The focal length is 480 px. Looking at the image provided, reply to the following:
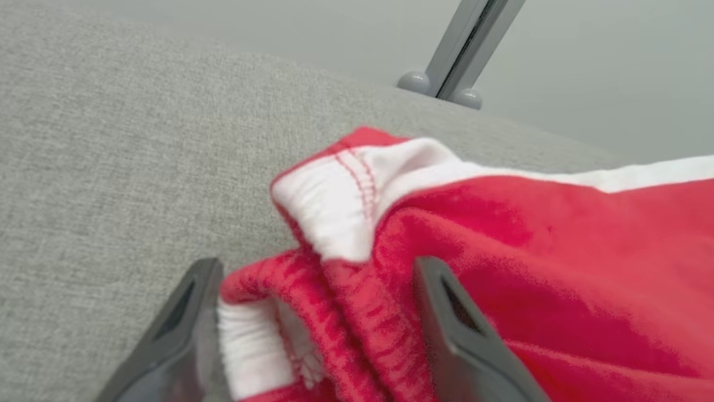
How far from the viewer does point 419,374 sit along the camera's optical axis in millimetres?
92

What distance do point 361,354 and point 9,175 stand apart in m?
0.105

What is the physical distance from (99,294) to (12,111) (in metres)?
0.077

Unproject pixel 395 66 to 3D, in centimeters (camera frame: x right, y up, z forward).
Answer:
(4.4, 16.0, 58.7)

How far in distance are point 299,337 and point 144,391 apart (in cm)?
4.0

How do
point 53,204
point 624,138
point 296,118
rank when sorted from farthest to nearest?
point 624,138 > point 296,118 > point 53,204

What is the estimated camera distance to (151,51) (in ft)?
0.667

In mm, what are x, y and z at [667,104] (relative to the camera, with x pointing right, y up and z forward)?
(398, 124, 641)

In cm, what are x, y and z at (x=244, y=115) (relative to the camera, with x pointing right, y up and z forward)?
(-4.4, 3.3, 18.7)

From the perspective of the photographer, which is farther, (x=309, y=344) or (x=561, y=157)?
(x=561, y=157)

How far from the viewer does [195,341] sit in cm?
7.9

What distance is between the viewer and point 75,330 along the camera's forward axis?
3.83 inches

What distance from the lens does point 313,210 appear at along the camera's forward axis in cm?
9.8

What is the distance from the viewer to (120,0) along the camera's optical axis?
0.504 m

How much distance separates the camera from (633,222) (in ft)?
0.595

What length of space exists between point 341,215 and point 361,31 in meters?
0.494

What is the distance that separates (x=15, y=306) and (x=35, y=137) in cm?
6.2

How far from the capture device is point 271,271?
100mm

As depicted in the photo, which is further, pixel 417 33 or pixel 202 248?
pixel 417 33

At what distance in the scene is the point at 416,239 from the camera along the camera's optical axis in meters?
0.115

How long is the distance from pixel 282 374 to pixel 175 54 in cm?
16.4

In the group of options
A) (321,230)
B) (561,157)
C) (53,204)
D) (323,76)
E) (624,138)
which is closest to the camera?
(321,230)
